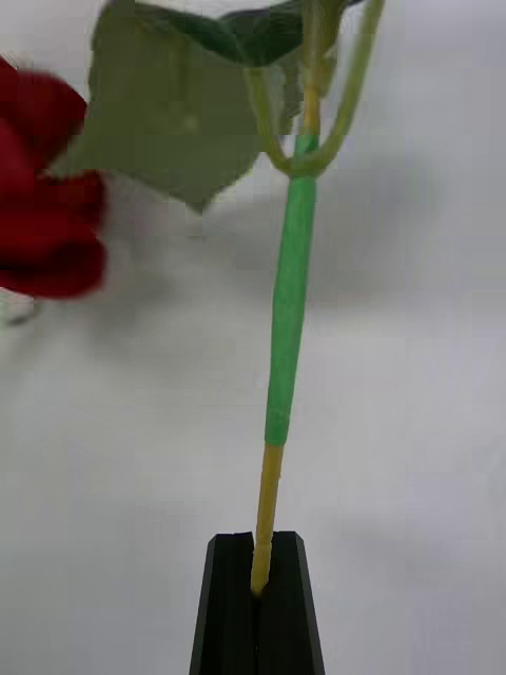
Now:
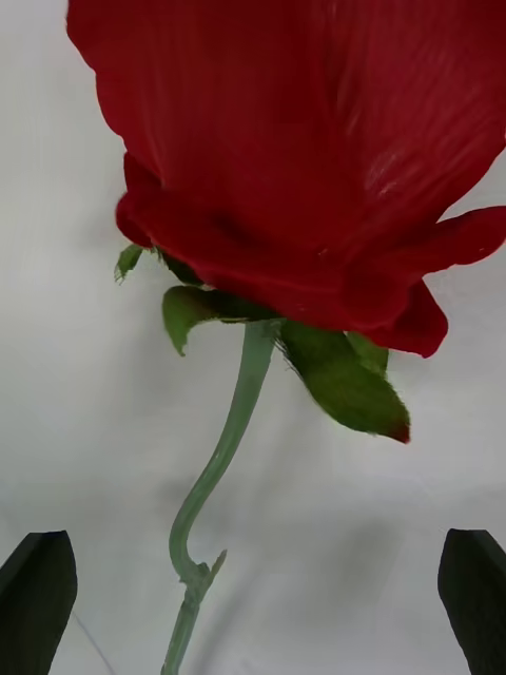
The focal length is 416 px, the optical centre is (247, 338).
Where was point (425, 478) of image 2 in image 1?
[75, 417]
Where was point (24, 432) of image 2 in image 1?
out of view
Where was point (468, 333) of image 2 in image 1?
[126, 334]
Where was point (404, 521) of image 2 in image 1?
[54, 441]
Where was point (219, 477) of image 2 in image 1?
out of view
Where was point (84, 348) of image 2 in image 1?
out of view
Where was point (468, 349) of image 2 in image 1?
[123, 344]
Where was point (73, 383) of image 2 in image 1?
out of view
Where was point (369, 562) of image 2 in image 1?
[26, 461]
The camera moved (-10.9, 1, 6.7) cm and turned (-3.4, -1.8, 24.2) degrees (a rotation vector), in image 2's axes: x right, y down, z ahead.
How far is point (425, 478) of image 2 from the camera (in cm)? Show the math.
Same point in image 1: (75, 417)
Lens distortion: small
Without the rotation = (75, 417) rotated by (3.4, 1.8, -24.2) degrees = (133, 451)
Parallax in x = 133 - 425 = -292 px
Pixels from centre = 133 - 247 = -114 px
Depth = (focal length * move right - pixels from centre * move ahead) / parallax = (416 * (-10.9) - (-114) * 6.7) / (-292) = (-4534.4 - (-763.8)) / (-292) = -3770.6 / (-292) = 12.9 cm
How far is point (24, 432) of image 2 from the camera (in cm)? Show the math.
Same point in image 1: out of view, so can't triangulate
Depth by eye: about 14.1 cm
